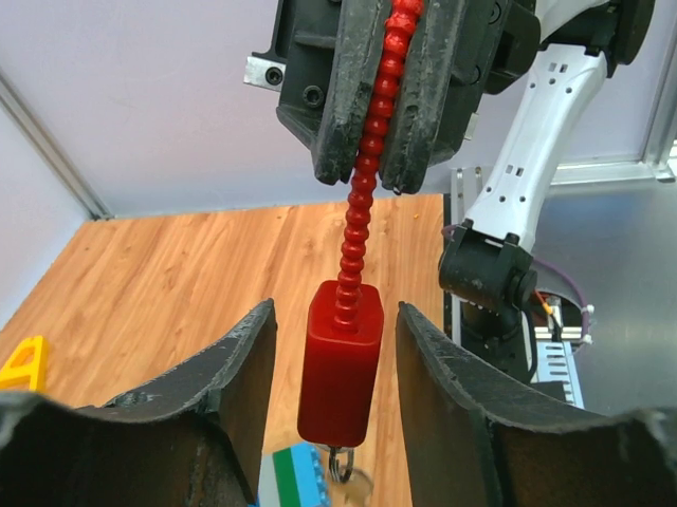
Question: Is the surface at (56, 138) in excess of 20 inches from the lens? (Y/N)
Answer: Y

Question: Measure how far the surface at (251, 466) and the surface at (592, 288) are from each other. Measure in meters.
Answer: That's roughly 0.56 meters.

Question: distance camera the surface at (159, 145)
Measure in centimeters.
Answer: 82 centimeters.

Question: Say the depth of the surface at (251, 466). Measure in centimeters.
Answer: I'd say 10 centimeters.

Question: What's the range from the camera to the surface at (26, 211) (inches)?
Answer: Roughly 32 inches from the viewpoint.

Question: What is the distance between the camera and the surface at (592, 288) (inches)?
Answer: Somewhere near 22 inches.

